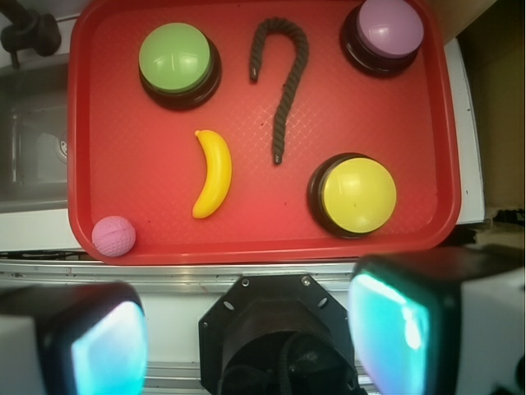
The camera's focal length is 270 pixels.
To grab the pink ball from the side while staying clear of the banana, approach from its left or right side, camera's view? Answer in JSON. Answer: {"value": "left"}
After mirroring the image top-to-bottom, is the pink ball on the left or right side? Answer in JSON. Answer: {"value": "left"}
With image x growing to the right, if the target is the yellow button at (357, 195) and the gripper is at the banana, is the error (target x minus gripper x) negative or positive? Answer in JSON. Answer: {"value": "positive"}
After turning the picture upside down, would the green button at (178, 60) end up nearer the bottom edge than the pink ball? Answer in JSON. Answer: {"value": "yes"}
With image x growing to the right, if the target is the yellow button at (357, 195) and the gripper is at the green button at (178, 60), is the error (target x minus gripper x) negative or positive? Answer in JSON. Answer: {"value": "positive"}
If this photo were flipped upside down, would the yellow button at (357, 195) appear below the green button at (178, 60)? Answer in JSON. Answer: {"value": "no"}
